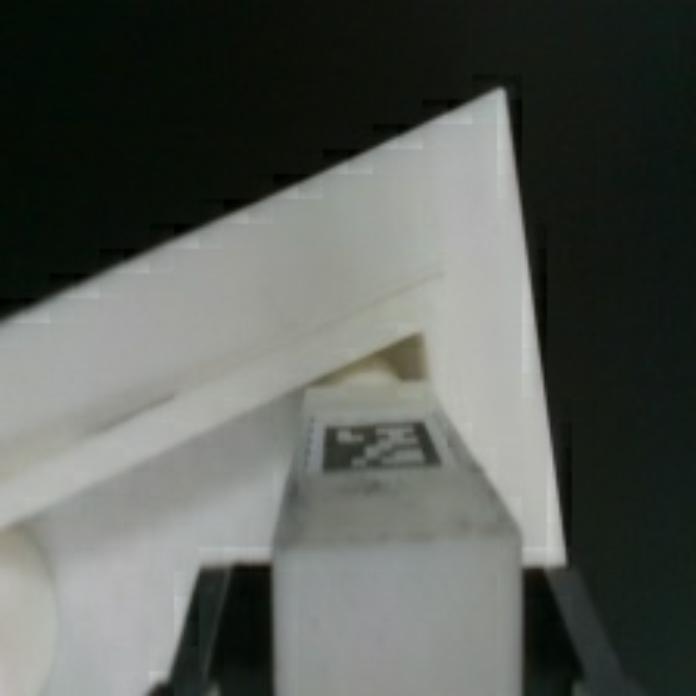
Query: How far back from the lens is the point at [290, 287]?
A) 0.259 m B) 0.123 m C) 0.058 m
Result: B
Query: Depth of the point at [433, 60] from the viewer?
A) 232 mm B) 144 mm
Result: B
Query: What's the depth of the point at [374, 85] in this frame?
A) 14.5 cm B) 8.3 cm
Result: A
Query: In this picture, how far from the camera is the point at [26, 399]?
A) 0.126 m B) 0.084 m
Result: A
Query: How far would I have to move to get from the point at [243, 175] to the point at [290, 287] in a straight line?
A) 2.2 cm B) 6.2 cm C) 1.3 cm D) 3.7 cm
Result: D
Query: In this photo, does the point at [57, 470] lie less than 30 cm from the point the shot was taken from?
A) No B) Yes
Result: B
